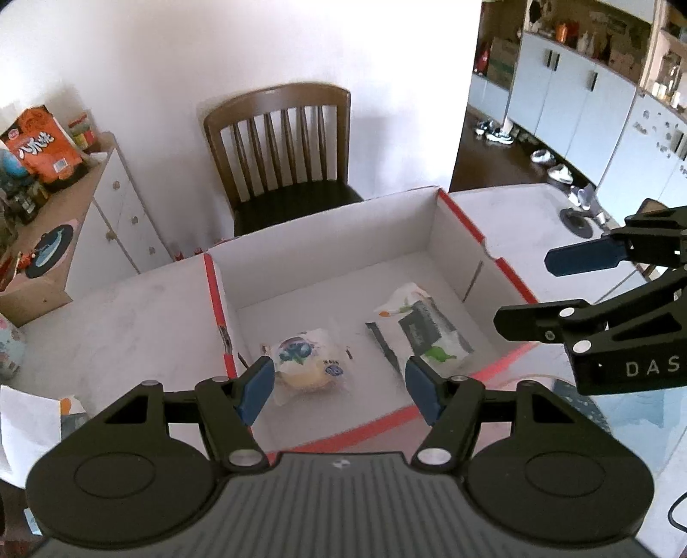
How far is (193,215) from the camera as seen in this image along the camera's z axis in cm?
106.8

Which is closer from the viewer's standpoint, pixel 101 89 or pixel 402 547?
pixel 402 547

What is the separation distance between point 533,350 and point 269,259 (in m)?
0.338

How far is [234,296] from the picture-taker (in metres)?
0.364

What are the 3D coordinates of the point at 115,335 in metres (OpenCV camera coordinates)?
(-0.314, 0.068, 0.366)

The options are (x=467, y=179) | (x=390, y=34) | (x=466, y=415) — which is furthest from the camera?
(x=467, y=179)

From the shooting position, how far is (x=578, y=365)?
0.268 ft

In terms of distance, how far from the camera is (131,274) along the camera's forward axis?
0.715m

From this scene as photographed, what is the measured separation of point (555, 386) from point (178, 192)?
1.140 meters

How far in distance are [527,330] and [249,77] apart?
0.972 metres

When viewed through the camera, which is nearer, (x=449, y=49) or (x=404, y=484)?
(x=404, y=484)

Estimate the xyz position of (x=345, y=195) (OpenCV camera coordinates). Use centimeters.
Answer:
(1.6, -30.1, 104.3)

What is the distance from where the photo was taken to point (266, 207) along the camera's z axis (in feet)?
3.350

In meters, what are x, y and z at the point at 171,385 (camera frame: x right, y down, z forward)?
(-0.198, 0.116, 0.328)

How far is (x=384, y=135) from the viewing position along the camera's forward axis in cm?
111.0

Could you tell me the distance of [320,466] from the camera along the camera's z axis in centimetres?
5.7

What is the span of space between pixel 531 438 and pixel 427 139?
132.9cm

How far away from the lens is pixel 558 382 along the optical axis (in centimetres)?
31.8

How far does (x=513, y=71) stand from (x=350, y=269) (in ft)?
8.273

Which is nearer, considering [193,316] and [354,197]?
[193,316]

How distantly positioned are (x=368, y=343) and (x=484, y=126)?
2530mm

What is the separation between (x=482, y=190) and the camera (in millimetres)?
535

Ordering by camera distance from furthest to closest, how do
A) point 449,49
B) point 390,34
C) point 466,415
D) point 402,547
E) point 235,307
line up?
point 449,49
point 390,34
point 235,307
point 466,415
point 402,547
